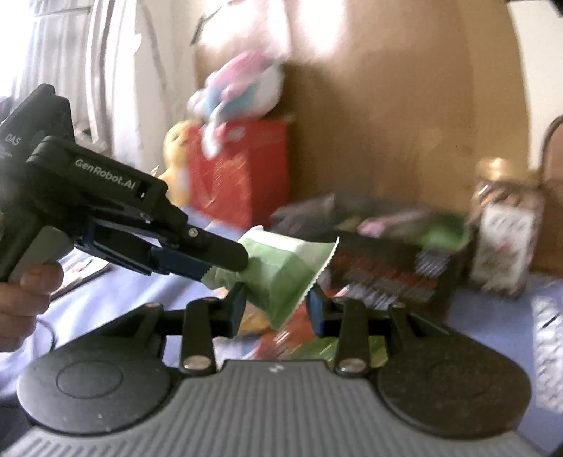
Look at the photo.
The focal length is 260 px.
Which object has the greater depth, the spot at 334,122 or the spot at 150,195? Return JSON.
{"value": "spot at 334,122"}
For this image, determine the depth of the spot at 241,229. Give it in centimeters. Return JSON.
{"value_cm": 47.6}
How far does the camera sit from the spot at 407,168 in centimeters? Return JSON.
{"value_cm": 35.1}
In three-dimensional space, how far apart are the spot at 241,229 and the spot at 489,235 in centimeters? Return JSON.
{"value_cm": 39.4}
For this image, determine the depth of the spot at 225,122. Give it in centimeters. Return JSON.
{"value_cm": 41.5}
